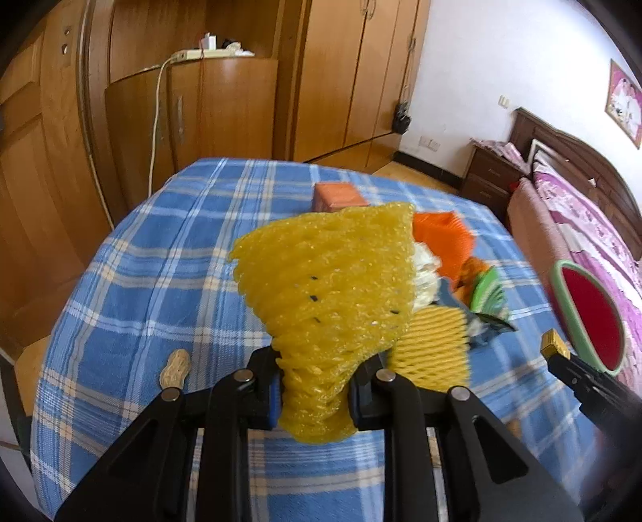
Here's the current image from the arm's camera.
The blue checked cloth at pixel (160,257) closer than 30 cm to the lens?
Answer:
yes
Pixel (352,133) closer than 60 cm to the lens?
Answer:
no
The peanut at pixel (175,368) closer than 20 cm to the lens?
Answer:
yes
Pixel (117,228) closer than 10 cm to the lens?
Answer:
no
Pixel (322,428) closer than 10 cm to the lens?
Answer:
yes
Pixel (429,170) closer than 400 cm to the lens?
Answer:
yes
